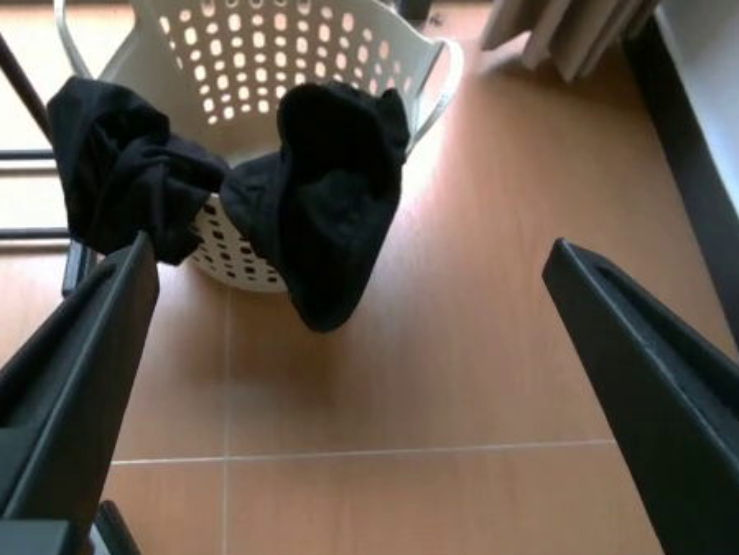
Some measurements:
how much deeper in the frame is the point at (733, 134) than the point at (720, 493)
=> 80.2 cm.
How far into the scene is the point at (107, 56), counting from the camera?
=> 98.1 cm.
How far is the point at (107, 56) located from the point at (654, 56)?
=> 104.7 cm.
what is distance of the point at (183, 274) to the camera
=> 82.5 cm.
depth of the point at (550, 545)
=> 72.3 cm.
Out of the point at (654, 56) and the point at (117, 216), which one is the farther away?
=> The point at (654, 56).
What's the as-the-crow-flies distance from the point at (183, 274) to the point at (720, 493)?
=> 79.9 cm.
